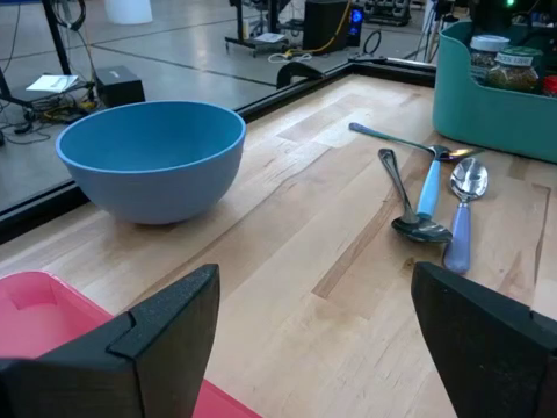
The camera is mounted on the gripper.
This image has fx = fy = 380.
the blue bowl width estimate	4.9 inches
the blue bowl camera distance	14.7 inches
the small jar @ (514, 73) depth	16.5 inches
